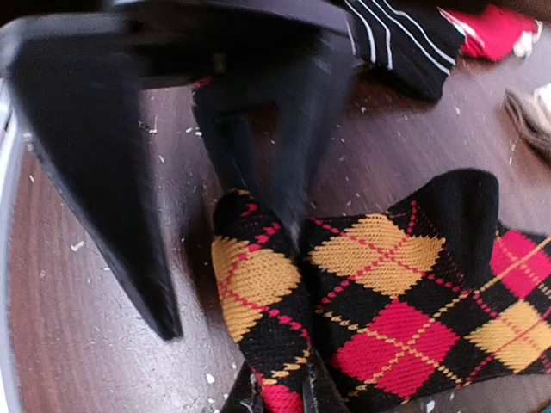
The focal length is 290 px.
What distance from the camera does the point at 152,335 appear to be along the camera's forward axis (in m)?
0.102

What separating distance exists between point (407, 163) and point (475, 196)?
0.040m

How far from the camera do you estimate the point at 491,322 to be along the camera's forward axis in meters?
0.099

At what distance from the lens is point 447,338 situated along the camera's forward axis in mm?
97

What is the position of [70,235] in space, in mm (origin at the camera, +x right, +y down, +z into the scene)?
(-102, 15, 118)

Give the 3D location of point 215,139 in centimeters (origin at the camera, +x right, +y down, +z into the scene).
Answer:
(-2.5, -2.5, 11.1)

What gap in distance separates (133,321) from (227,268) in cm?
5.5

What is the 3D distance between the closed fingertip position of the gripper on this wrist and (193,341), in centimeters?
3.6

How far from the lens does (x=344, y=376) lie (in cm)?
9.0

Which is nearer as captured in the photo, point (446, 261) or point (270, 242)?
point (270, 242)

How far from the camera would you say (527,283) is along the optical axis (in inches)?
4.15

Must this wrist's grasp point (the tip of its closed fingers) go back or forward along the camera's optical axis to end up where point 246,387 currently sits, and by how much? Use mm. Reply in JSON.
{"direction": "back", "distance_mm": 25}

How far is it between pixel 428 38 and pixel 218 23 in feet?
0.554

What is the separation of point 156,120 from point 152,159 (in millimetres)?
27

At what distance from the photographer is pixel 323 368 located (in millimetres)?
75

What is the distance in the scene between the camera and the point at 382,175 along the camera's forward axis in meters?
0.137

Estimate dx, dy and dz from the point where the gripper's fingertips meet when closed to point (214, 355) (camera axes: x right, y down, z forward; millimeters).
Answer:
(-26, 3, 8)

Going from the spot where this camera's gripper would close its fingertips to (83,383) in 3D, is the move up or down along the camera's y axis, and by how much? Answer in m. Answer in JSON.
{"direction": "down", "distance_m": 0.021}

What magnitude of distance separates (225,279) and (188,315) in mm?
34

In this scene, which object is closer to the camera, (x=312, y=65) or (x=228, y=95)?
(x=312, y=65)

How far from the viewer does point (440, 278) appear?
0.357ft

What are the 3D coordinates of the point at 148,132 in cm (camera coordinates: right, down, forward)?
(-7.1, -3.9, 14.4)

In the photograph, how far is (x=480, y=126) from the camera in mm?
157

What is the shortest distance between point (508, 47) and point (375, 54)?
187 millimetres
